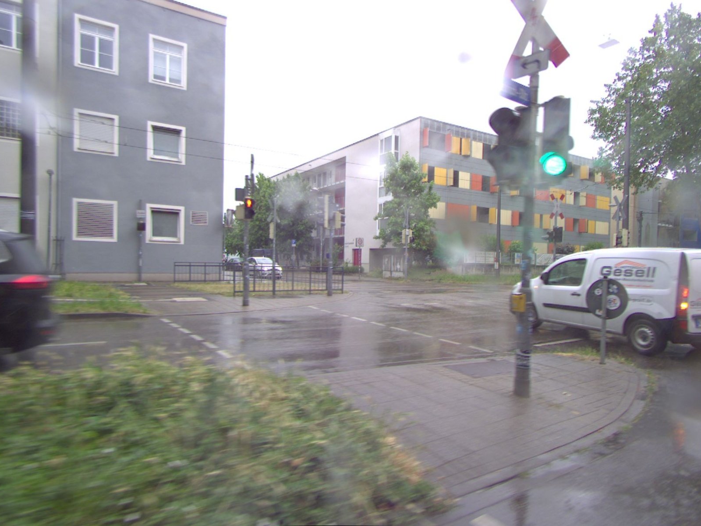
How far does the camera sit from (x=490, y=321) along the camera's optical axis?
33.5 feet

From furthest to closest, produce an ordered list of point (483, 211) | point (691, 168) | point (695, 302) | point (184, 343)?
point (483, 211), point (691, 168), point (184, 343), point (695, 302)

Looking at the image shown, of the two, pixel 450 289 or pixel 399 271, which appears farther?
pixel 399 271

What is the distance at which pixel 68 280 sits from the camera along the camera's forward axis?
5000 mm

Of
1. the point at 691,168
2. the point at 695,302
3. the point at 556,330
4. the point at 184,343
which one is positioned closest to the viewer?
the point at 695,302

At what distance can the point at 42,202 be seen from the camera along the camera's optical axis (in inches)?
718

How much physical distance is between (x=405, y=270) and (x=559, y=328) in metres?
20.7

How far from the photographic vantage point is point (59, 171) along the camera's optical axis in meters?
18.5

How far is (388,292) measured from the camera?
15.9 meters

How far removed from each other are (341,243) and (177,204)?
28.4m

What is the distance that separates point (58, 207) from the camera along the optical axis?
18502 mm

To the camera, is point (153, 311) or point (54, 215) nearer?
point (153, 311)

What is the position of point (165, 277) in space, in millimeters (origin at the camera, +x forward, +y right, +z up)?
(20811, -9039, -681)

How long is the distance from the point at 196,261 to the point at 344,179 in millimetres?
25655

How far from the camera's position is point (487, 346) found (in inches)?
293

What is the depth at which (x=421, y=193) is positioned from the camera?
1218 inches

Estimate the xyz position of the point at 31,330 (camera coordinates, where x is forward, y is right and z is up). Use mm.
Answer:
(4712, -3573, -730)

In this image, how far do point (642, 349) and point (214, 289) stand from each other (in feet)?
40.0

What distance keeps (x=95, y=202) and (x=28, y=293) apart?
1691 centimetres

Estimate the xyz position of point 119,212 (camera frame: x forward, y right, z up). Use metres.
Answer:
(19.81, -10.79, 2.25)

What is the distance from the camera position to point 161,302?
11.2 metres

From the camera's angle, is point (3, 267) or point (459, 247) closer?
point (3, 267)

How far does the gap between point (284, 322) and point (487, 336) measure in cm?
398
